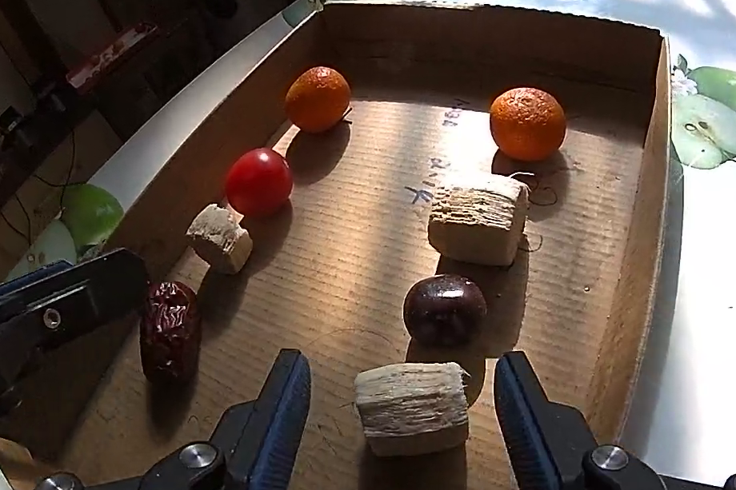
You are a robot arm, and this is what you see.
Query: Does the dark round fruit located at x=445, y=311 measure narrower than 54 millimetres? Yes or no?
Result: Yes
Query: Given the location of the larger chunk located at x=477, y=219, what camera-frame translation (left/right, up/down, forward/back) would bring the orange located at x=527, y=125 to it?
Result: 27 millimetres to the left, then 40 millimetres down, then 31 millimetres back
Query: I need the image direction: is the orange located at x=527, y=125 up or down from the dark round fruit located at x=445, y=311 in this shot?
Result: Up
